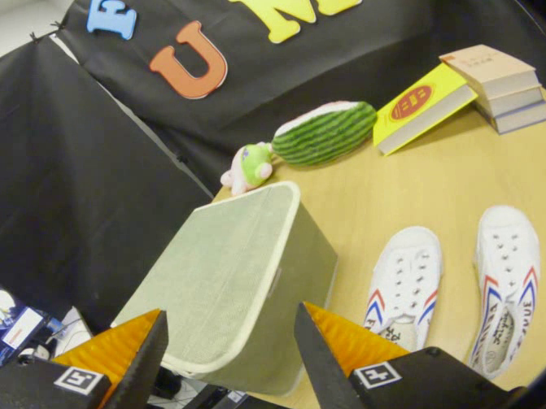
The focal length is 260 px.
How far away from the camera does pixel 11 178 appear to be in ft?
2.15

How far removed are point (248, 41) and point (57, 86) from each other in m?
0.87

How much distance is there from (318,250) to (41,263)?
3.767 ft

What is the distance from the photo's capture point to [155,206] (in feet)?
3.61

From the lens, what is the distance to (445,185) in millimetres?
380

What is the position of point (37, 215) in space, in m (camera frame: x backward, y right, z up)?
(-0.755, -0.956, -0.056)

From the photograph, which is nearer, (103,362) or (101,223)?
(103,362)

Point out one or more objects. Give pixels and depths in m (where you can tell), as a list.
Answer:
- closed storage box [233,287]
- watermelon-striped cushion [325,132]: 0.589 m
- small plush toy [250,166]: 0.736 m
- desk [433,185]: 0.401 m

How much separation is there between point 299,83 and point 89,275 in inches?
48.05

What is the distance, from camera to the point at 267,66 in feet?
2.37

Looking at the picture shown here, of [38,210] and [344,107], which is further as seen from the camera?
[38,210]

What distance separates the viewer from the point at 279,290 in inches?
10.04

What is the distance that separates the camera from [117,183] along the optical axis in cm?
98.8

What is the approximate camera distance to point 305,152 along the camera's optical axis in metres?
0.65

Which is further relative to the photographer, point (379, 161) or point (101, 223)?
point (101, 223)

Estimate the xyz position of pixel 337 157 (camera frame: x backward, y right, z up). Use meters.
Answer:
(-0.660, 0.170, 0.138)

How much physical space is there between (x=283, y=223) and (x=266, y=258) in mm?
51

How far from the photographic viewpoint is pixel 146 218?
1.08 metres
